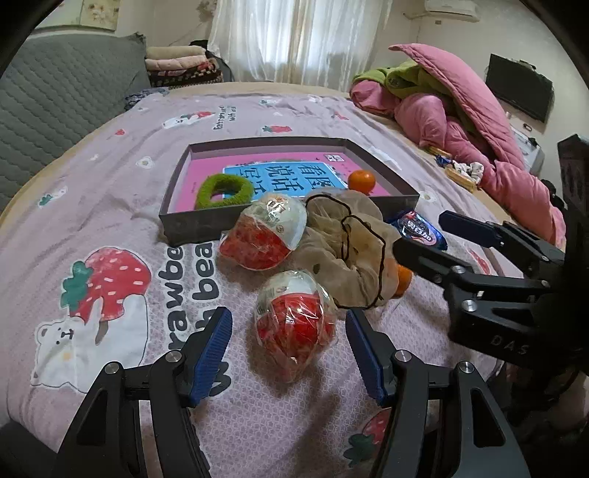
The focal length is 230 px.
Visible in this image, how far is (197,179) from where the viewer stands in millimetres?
300

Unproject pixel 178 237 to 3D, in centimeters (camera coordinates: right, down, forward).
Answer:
(-11.1, -1.5, 20.5)

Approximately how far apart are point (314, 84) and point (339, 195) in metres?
2.969

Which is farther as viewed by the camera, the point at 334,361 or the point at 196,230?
the point at 196,230

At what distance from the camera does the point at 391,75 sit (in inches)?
27.84

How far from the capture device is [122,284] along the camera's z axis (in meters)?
0.160

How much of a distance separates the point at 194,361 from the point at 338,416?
0.344 feet

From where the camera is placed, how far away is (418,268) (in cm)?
11.8

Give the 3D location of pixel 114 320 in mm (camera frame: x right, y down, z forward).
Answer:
(-144, 56, 138)

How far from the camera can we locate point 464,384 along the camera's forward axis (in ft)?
0.169

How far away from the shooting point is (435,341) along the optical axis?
0.158 m

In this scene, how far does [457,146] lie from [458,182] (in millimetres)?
212

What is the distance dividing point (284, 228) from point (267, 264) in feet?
0.099

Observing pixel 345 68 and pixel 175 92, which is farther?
pixel 345 68

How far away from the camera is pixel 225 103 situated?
0.648m

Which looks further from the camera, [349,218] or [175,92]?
[175,92]

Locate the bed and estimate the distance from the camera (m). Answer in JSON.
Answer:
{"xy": [110, 154], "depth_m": 0.345}

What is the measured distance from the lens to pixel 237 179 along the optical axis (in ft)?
0.859
